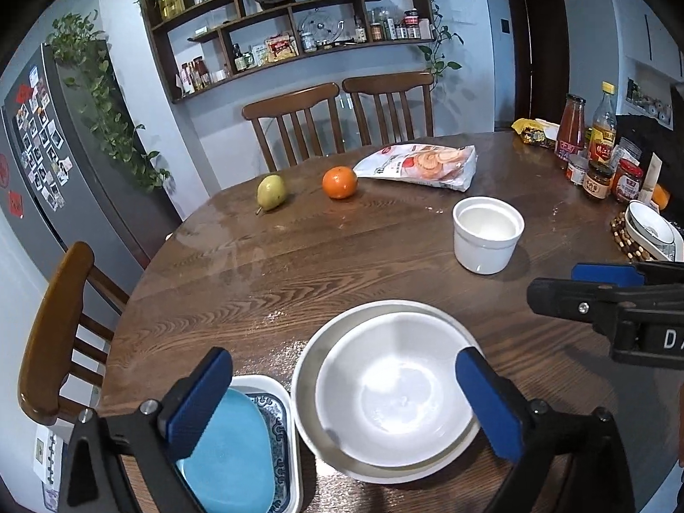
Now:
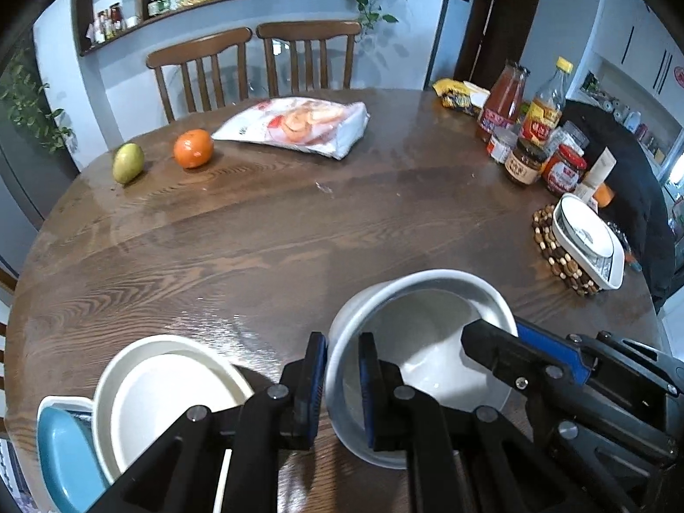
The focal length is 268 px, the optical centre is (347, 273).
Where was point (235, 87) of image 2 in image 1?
[328, 138]
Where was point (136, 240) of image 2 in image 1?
[302, 251]
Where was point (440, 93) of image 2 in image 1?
[519, 132]
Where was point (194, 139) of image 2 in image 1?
[341, 174]
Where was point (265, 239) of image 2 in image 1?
[427, 249]
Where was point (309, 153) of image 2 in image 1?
[439, 188]
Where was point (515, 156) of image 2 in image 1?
[589, 176]
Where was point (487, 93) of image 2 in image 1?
[557, 126]
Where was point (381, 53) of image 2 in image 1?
[451, 99]
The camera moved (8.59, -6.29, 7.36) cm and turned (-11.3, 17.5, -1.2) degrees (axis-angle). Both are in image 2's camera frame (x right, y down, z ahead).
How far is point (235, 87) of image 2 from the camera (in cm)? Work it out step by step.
Same point in image 1: (328, 138)
Lens distortion: too large to triangulate
Depth ≈ 92.1 cm
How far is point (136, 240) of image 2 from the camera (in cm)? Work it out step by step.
Same point in image 1: (302, 251)
Lens distortion: too large to triangulate
Depth ≈ 25.2 cm
